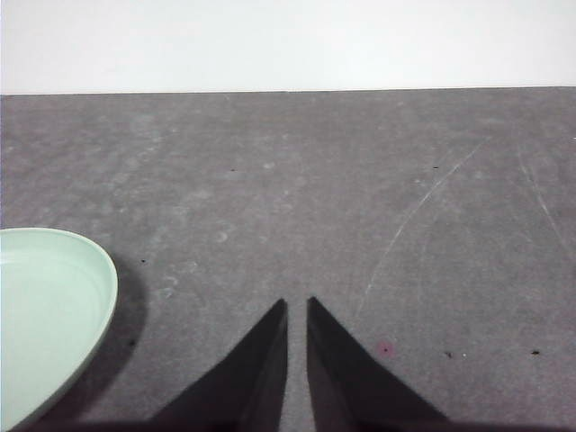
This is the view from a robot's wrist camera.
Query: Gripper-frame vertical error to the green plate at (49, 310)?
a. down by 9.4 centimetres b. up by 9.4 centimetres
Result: a
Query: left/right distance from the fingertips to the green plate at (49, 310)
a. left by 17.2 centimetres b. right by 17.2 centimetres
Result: a
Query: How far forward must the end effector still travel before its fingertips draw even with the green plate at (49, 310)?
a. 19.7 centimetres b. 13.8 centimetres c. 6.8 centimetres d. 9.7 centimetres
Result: b
